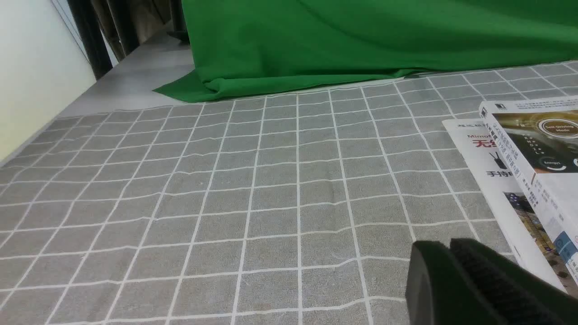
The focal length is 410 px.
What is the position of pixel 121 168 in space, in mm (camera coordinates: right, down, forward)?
(-205, 1, 497)

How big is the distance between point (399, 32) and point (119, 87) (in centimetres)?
49.8

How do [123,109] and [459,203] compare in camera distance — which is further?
[123,109]

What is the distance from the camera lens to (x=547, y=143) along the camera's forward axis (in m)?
0.354

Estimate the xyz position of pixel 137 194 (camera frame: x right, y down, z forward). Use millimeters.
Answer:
(-166, 29, 443)

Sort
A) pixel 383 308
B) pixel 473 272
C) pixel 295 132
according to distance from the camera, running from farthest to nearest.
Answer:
pixel 295 132 > pixel 383 308 > pixel 473 272

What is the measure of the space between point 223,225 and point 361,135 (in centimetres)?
20.0

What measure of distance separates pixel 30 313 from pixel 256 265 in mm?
182

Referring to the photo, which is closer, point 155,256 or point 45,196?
point 155,256

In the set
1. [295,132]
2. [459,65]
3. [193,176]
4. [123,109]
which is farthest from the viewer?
[123,109]

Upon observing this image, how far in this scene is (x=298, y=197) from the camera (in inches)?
15.67

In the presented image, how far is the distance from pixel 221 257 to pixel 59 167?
0.999 feet

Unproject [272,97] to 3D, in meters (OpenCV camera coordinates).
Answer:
(-0.028, -0.106, 0.612)

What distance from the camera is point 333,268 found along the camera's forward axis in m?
0.315

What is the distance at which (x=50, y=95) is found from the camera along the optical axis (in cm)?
122.3

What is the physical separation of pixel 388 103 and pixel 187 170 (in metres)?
0.271

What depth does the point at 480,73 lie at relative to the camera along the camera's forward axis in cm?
57.2

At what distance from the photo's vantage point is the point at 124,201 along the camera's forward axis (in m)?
0.436

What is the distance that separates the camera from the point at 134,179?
47.1 centimetres

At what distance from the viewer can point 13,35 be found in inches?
43.64

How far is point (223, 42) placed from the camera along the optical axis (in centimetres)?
61.3

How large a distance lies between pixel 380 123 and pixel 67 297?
37.0 cm

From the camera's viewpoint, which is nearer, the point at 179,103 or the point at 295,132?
the point at 295,132
